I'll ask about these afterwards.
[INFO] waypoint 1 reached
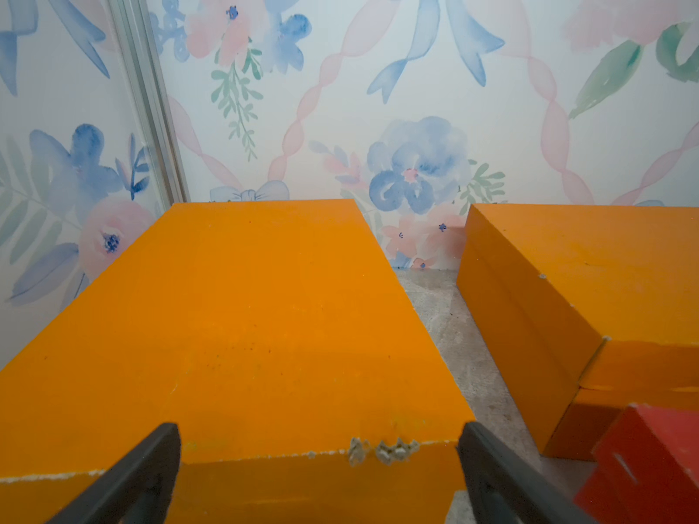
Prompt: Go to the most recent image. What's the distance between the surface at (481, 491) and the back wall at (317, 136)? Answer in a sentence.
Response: The actual distance between the surface at (481, 491) and the back wall at (317, 136) is close to 44.7 cm.

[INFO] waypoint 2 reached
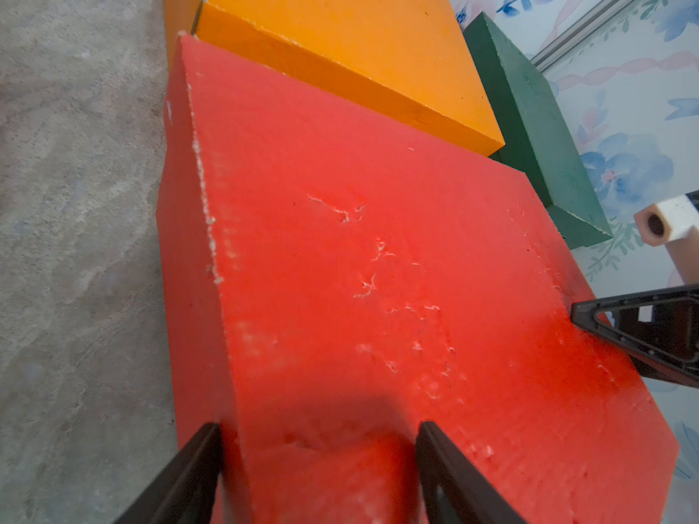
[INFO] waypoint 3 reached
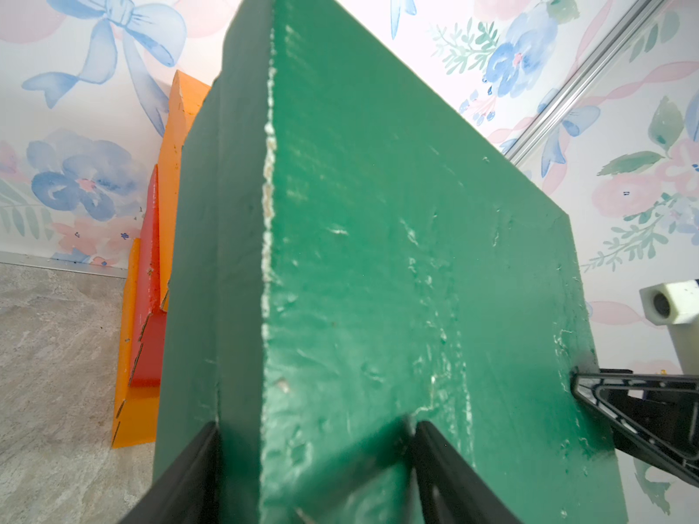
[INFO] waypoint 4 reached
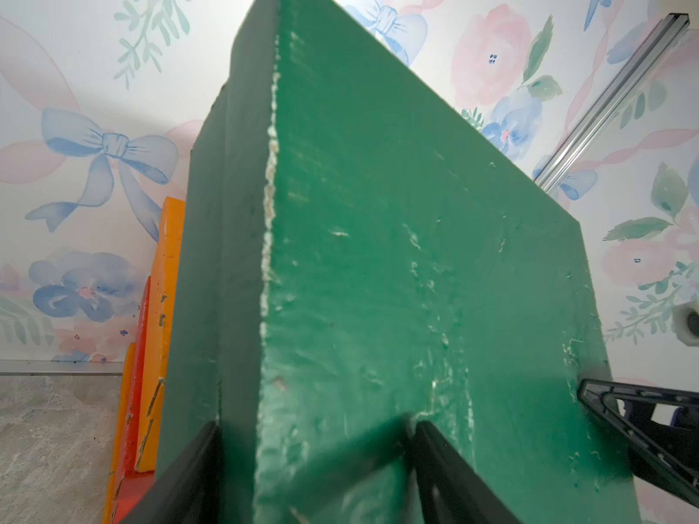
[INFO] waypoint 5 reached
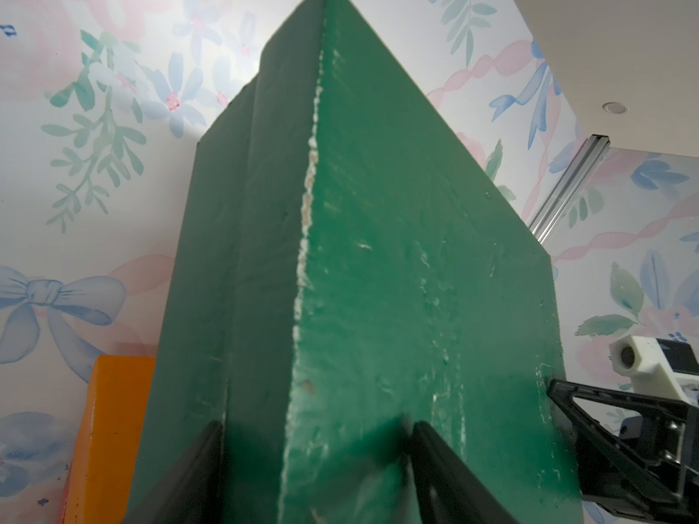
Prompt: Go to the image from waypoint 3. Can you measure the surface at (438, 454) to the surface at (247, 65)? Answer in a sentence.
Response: The vector from the surface at (438, 454) to the surface at (247, 65) has a length of 12.2 cm.

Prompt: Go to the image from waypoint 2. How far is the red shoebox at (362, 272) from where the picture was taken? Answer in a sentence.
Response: From where the picture was taken, the red shoebox at (362, 272) is about 11.9 cm away.

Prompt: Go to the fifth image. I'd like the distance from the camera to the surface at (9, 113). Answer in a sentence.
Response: The camera depth at the surface at (9, 113) is 22.3 cm.

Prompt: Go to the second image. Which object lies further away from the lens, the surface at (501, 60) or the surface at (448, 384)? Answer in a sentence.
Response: Measured from the camera, the farther of the surface at (501, 60) and the surface at (448, 384) is the surface at (501, 60).

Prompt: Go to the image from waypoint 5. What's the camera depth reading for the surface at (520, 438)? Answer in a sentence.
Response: From the look of it, the surface at (520, 438) is 18.5 cm from the camera.

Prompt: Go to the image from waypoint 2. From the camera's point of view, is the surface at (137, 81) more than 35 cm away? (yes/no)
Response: No.

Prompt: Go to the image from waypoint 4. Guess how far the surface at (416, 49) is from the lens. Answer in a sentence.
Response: The surface at (416, 49) has a depth from the camera of 44.9 cm.

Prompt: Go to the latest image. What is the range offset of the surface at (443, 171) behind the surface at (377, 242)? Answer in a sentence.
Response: The surface at (443, 171) sits deeper in the scene than the surface at (377, 242), by 5.5 cm.

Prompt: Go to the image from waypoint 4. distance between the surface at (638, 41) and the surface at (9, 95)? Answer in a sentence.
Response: The Euclidean distance from the surface at (638, 41) to the surface at (9, 95) measures 96.5 cm.

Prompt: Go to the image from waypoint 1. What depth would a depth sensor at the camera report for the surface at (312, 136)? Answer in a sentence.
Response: Measured from the camera, the surface at (312, 136) is 45.2 cm away.

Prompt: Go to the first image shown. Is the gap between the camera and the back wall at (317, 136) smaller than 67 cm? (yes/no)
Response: Yes.

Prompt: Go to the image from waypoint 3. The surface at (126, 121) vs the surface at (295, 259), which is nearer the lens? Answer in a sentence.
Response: Out of the surface at (126, 121) and the surface at (295, 259), closest to the camera is the surface at (295, 259).

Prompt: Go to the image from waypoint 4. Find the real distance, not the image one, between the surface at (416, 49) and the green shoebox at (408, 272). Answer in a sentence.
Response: The actual distance between the surface at (416, 49) and the green shoebox at (408, 272) is close to 45.3 cm.

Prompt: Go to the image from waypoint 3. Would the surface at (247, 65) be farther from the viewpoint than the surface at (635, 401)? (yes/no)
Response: No.

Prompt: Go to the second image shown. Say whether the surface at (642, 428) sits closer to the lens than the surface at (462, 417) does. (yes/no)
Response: No.

